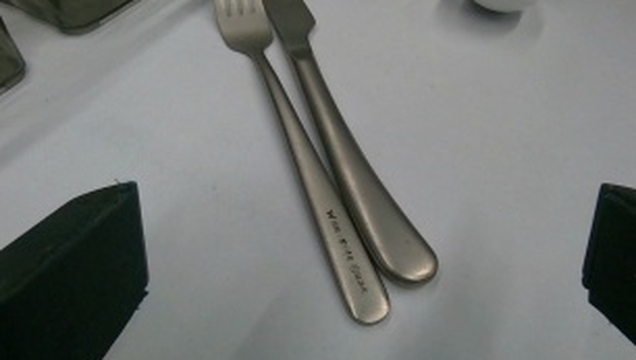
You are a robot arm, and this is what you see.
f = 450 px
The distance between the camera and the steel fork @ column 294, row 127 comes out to 17 centimeters.
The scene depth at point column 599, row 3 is 25 centimeters.
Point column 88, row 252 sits 7 centimeters from the camera.
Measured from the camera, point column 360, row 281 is 14 centimeters away.
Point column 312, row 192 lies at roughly 16 centimeters from the camera.
